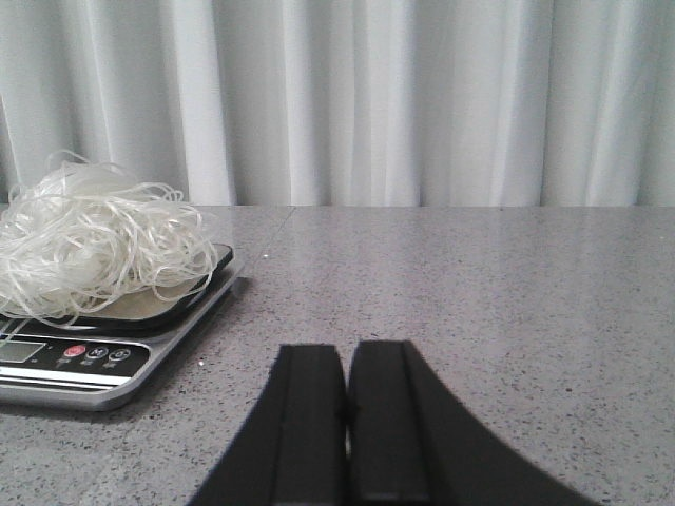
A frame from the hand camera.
Q: How far into the scene is the spot at pixel (437,149), counting from the camera?
A) 41 cm B) 70 cm
A: B
Q: What's the spatial distance between the spot at pixel (308,85) and the spot at pixel (456,470)?
A) 34 cm B) 257 cm C) 130 cm D) 66 cm
A: D
Q: For the spot at pixel (308,85) and the spot at pixel (74,397), which is farther from the camera?
A) the spot at pixel (74,397) B) the spot at pixel (308,85)
A: B
Q: Guess how far the spot at pixel (456,169) is from the lens.
A) 71 cm B) 131 cm
A: A
